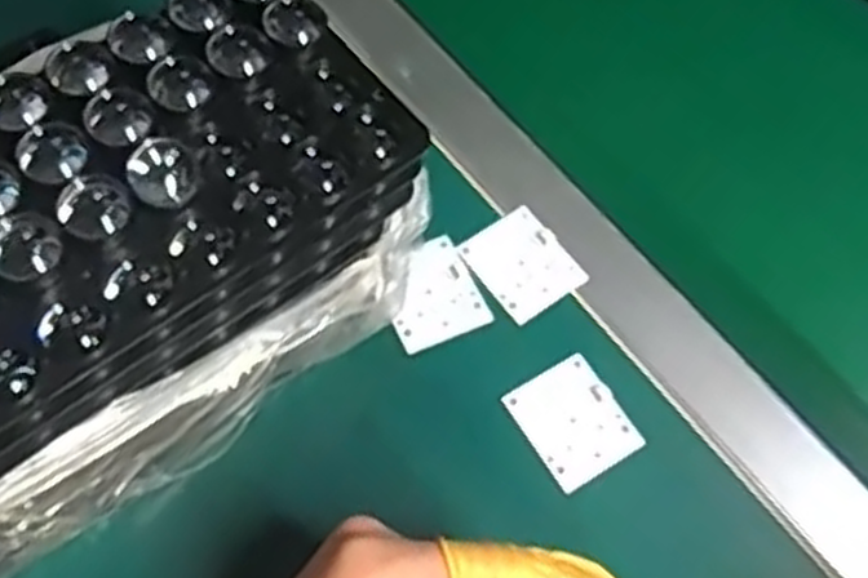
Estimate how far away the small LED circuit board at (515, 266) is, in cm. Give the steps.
Edges: (490, 224), (555, 304)
True size ≈ 4.9 cm
Apparent size = √((555 − 490)² + (304 − 224)²) = 103 px
Focal length ≈ 1030 px
Distance = focal length × true size / apparent size = 1030 × 4.9 / 103 = 49.0 cm
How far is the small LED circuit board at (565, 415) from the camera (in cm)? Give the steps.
Edges: (539, 374), (606, 472)
True size ≈ 5.2 cm
Apparent size = √((606 − 539)² + (472 − 374)²) = 119 px
Distance = focal length × true size / apparent size = 1030 × 5.2 / 119 = 45.0 cm
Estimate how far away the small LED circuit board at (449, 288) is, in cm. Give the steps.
Edges: (424, 243), (470, 333)
True size ≈ 4.7 cm
Apparent size = √((470 − 424)² + (333 − 243)²) = 101 px
Distance = focal length × true size / apparent size = 1030 × 4.7 / 101 = 47.9 cm
